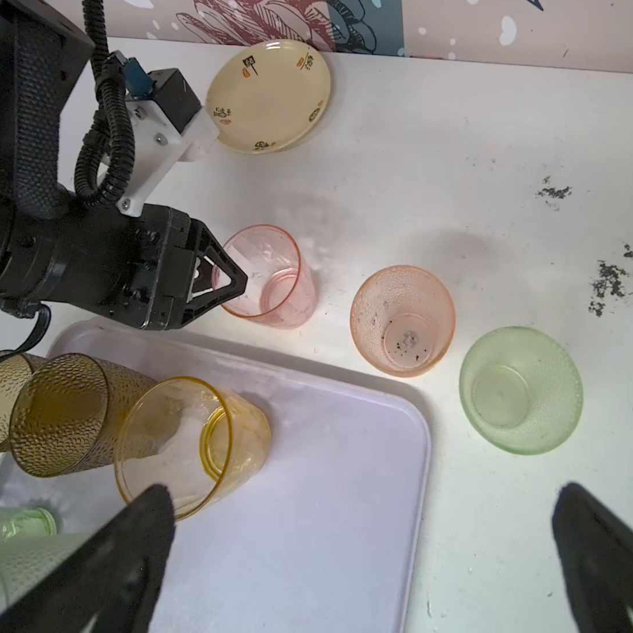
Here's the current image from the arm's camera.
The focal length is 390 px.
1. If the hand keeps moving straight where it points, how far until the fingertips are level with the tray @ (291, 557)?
4.7 in
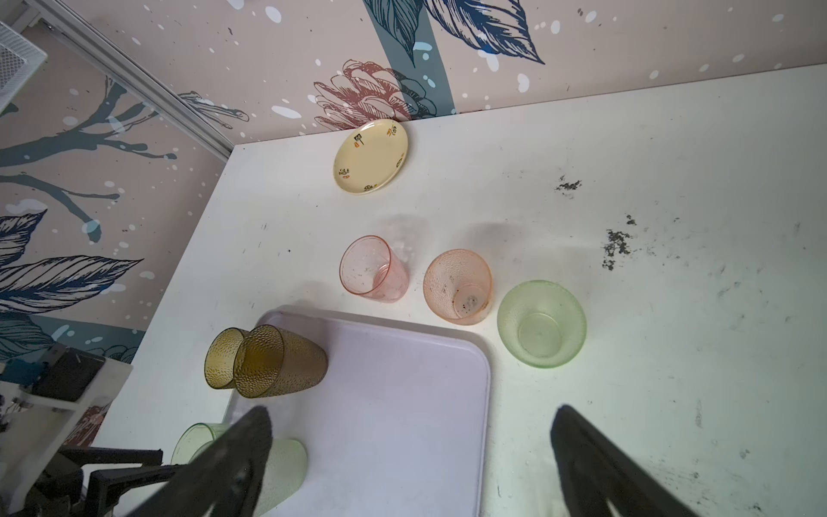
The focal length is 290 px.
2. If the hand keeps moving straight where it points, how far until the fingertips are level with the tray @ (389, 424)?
6.6 in
